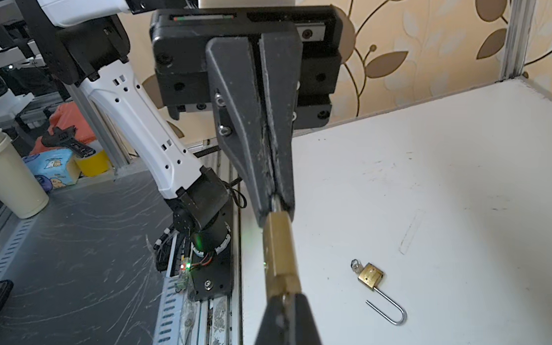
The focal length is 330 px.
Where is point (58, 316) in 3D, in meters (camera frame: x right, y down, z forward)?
(-0.356, 0.216, 0.600)

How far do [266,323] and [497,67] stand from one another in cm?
98.8

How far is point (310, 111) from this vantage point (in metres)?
0.20

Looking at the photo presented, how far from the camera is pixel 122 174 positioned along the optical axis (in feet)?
2.78

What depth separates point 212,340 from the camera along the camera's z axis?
51.3cm

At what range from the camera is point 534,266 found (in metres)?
0.47

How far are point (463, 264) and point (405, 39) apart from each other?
49.5 centimetres

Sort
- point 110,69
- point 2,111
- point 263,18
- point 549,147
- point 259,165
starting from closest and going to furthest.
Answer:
point 259,165 → point 263,18 → point 110,69 → point 549,147 → point 2,111

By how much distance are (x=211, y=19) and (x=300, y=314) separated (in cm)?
13.5

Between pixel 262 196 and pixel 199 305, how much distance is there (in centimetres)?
46.6

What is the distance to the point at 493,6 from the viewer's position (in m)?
0.73

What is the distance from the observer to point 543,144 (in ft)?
2.02

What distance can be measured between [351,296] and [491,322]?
0.581ft

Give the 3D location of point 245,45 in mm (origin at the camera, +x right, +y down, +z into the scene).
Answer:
(-14, -57, 153)

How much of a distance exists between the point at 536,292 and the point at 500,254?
0.06 m

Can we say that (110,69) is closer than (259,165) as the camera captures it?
No

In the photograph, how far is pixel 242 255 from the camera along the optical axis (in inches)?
23.74

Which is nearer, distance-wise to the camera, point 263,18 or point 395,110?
point 263,18

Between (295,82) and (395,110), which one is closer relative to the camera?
(295,82)

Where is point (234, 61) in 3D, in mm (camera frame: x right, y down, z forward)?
(-19, -49, 150)

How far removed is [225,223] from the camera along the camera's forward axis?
61.3 cm

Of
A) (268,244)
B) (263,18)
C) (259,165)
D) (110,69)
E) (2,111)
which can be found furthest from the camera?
(2,111)

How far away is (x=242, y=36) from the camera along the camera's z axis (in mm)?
156
